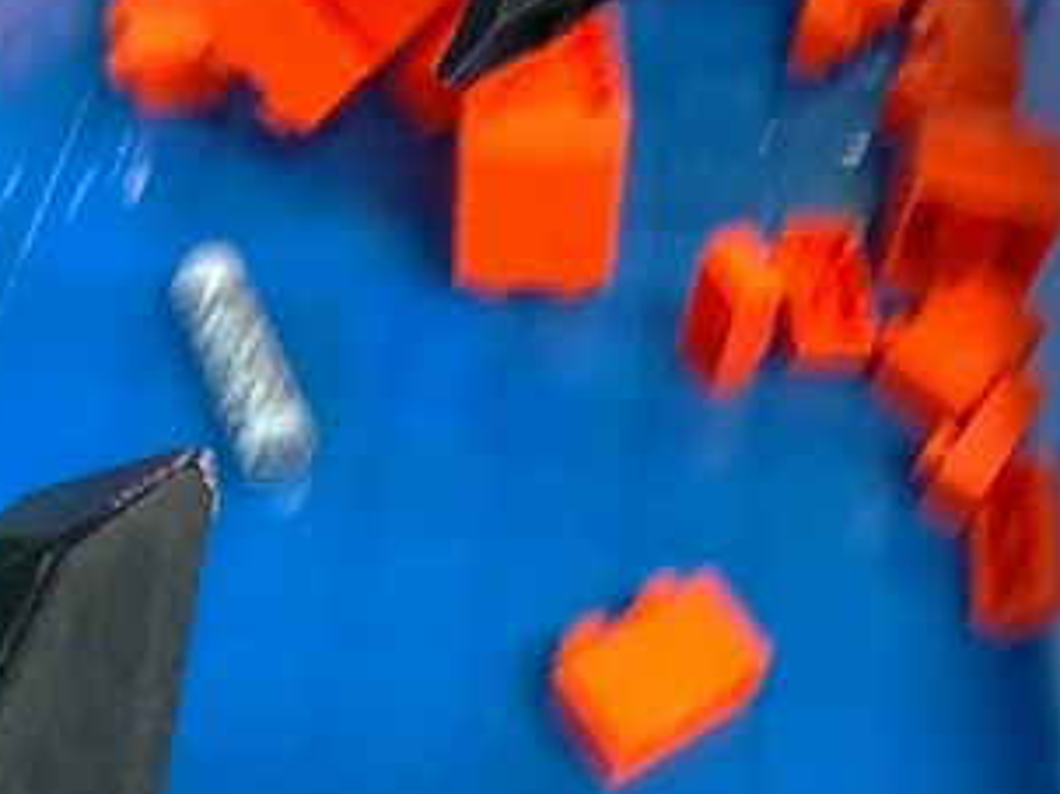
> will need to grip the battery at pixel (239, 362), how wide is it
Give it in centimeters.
1.5 cm
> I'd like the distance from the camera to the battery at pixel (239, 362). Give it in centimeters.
24.9 cm
